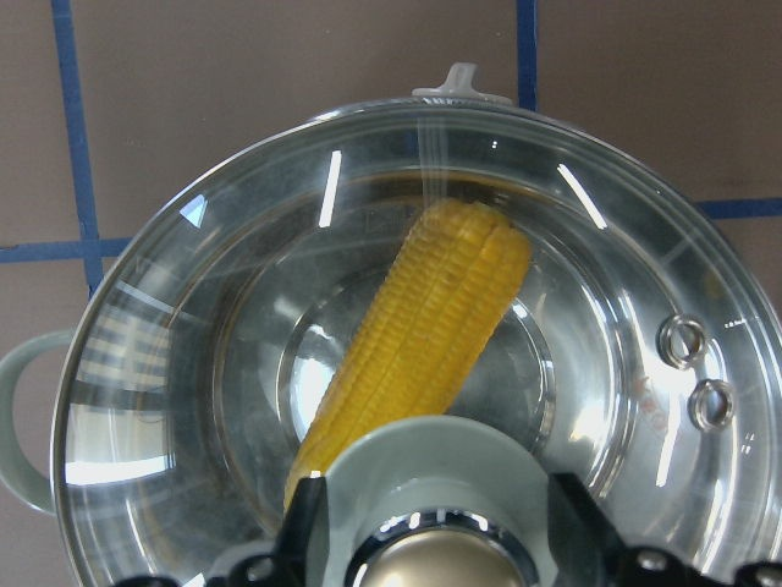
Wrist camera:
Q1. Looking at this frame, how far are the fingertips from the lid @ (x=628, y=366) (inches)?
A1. 5.0 inches

